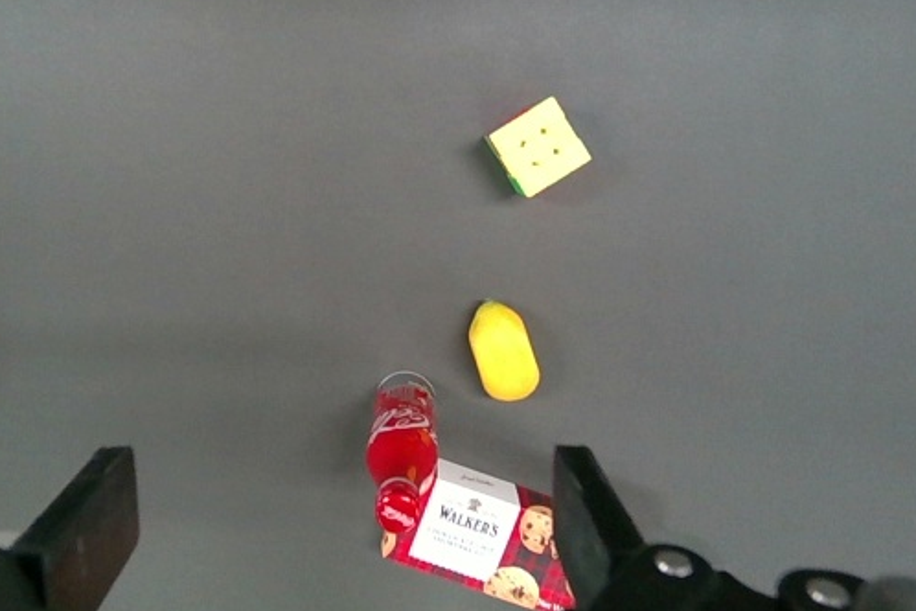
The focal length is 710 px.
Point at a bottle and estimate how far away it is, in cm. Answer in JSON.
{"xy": [403, 446], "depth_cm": 48.8}
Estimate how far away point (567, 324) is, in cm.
60.5
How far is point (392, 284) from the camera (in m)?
0.61
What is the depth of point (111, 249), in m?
0.61
